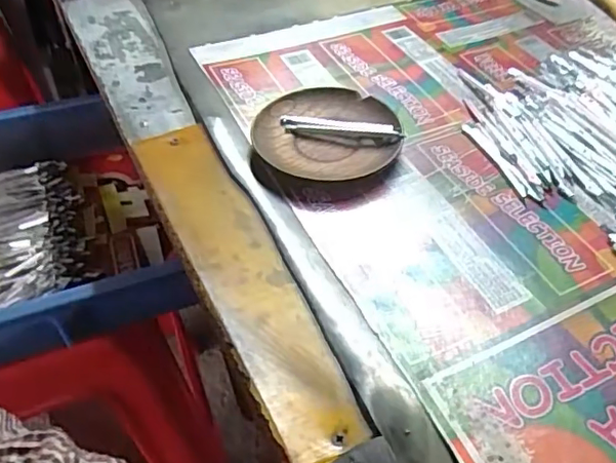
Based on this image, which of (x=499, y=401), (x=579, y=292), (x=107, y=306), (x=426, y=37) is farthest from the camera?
(x=426, y=37)

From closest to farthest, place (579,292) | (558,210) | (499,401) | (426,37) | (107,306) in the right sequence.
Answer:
(499,401)
(579,292)
(558,210)
(107,306)
(426,37)

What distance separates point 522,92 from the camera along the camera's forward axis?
50.2 centimetres

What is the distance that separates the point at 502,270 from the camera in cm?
37.4

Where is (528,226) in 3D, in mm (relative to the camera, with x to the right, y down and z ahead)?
(156, -4, 399)

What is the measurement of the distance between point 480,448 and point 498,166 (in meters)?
0.224

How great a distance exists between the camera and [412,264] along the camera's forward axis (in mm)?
376

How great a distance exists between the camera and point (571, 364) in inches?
12.85

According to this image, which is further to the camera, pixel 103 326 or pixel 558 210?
pixel 103 326

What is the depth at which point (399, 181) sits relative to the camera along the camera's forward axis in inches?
17.13

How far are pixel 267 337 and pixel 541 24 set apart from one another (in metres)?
0.458

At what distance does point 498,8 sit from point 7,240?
21.74 inches

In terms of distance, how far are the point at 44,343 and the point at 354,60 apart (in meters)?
0.374

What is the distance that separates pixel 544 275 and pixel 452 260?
61 mm

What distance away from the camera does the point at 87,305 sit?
49.5 cm

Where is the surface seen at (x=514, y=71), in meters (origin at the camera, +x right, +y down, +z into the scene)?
(0.193, -0.150, 0.523)

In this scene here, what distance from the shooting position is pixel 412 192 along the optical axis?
42.7cm

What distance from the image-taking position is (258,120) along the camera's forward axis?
1.522ft

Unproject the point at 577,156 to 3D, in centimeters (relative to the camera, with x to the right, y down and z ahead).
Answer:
(21.1, -5.9, 43.7)

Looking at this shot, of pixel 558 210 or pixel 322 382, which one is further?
pixel 558 210

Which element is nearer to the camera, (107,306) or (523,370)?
(523,370)

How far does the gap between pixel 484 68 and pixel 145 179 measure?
0.326 m

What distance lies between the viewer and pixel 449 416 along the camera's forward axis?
304 millimetres
